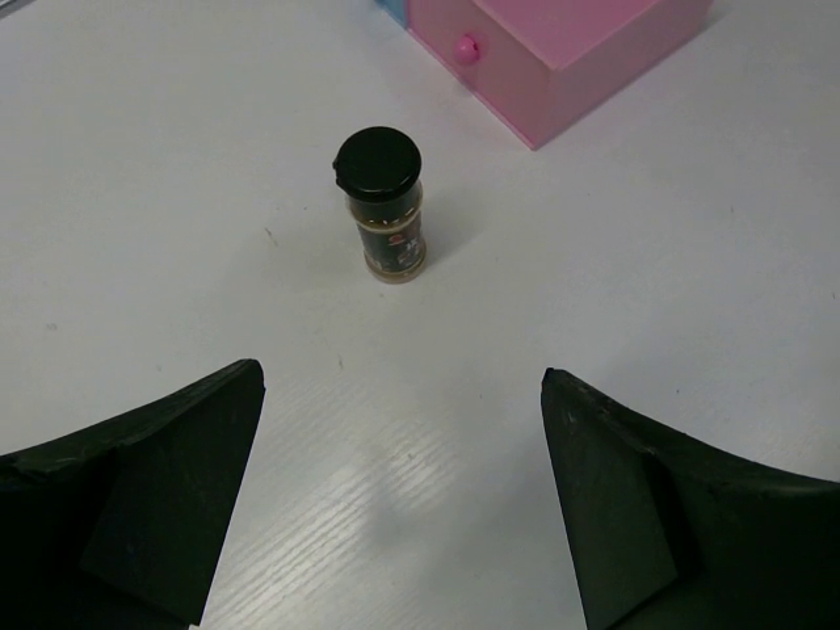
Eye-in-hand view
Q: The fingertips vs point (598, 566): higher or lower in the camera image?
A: In the camera image, the fingertips appear higher than point (598, 566).
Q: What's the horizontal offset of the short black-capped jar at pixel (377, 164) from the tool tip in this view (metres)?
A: 0.015 metres left or so.
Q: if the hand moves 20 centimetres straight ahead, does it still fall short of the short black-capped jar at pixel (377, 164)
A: No.
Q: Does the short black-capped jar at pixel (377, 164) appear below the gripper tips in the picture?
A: No.
